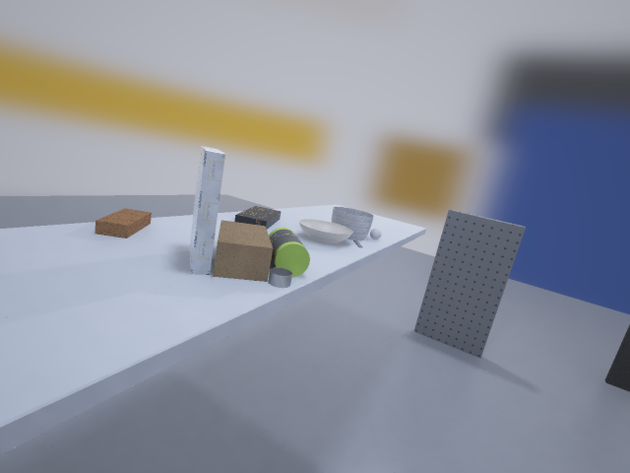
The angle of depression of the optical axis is 13°.
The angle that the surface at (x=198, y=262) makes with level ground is 90°.
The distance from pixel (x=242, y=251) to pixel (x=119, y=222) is 31 centimeters.
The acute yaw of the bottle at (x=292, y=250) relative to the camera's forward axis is 17°.
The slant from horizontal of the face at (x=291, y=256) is 90°.
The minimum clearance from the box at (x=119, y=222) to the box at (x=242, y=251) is 18 centimeters.
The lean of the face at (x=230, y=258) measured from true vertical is 0°.
